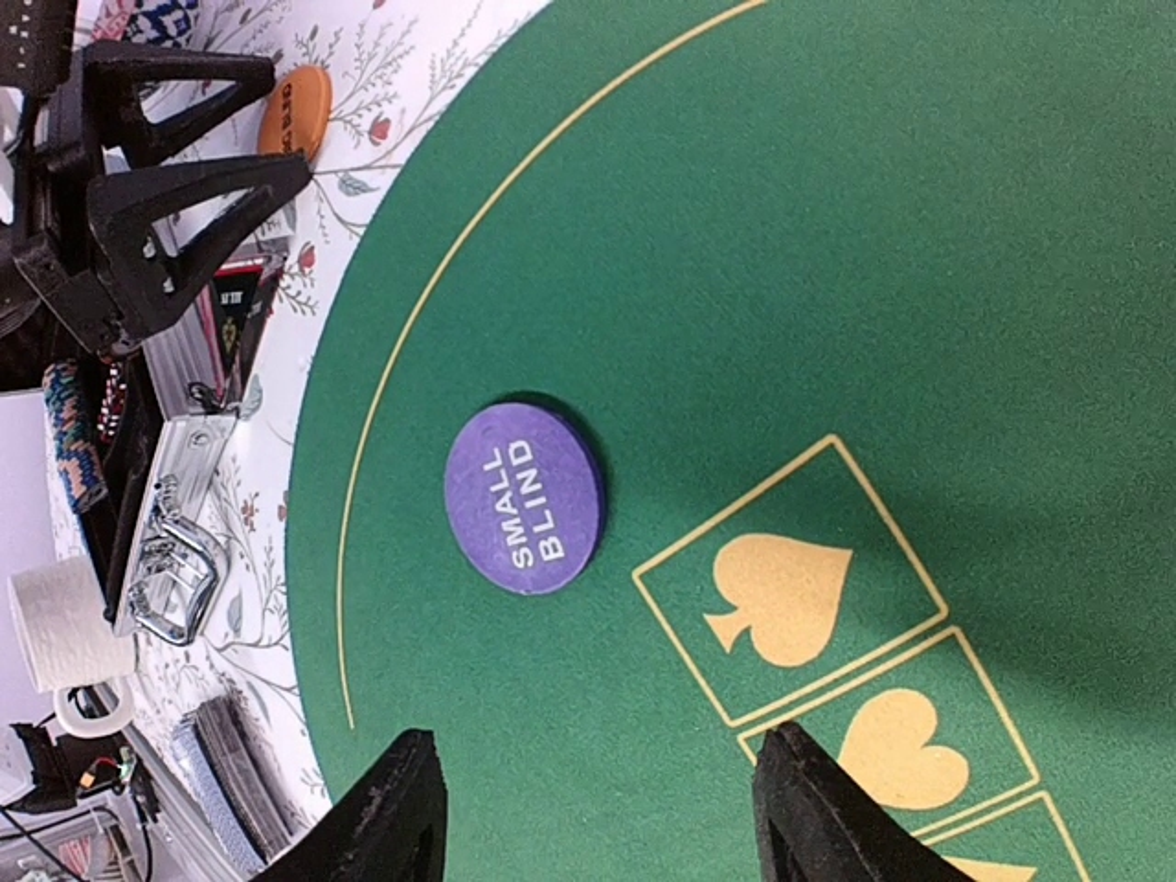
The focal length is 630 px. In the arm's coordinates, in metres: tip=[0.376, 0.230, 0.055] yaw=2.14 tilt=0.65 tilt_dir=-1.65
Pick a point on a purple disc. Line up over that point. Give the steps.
Purple disc: pixel (520, 473)
Spot straight below the gripper: (702, 661)
Gap right in the image ~ -0.045 m
Gap up in the image ~ 0.041 m
Image right, in the arm's axes = (cos(yaw), sin(yaw)) = (cos(2.14), sin(2.14)) = (-0.539, 0.842)
Image up, in the arm's axes = (-sin(yaw), cos(yaw)) = (-0.842, -0.539)
Move = gap right * image right + gap up * image up = -0.045 * (-0.539, 0.842) + 0.041 * (-0.842, -0.539) = (-0.010, -0.060) m
Goal = tip + move = (0.376, 0.230) + (-0.010, -0.060) = (0.366, 0.170) m
Distance to move = sqrt((-0.010)**2 + (-0.060)**2) = 0.061 m
Already lined up (within 0.02 m)? 0.061 >= 0.02, so no
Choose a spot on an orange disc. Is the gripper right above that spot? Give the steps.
Orange disc: pixel (300, 101)
Spot straight below the gripper: (702, 661)
Gap right in the image ~ -0.154 m
Gap up in the image ~ 0.175 m
Image right, in the arm's axes = (cos(yaw), sin(yaw)) = (cos(2.14), sin(2.14)) = (-0.539, 0.842)
Image up, in the arm's axes = (-sin(yaw), cos(yaw)) = (-0.842, -0.539)
Move = gap right * image right + gap up * image up = -0.154 * (-0.539, 0.842) + 0.175 * (-0.842, -0.539) = (-0.064, -0.224) m
Goal = tip + move = (0.376, 0.230) + (-0.064, -0.224) = (0.312, 0.006) m
Distance to move = sqrt((-0.064)**2 + (-0.224)**2) = 0.233 m
Lined up (within 0.02 m)? 0.233 >= 0.02, so no
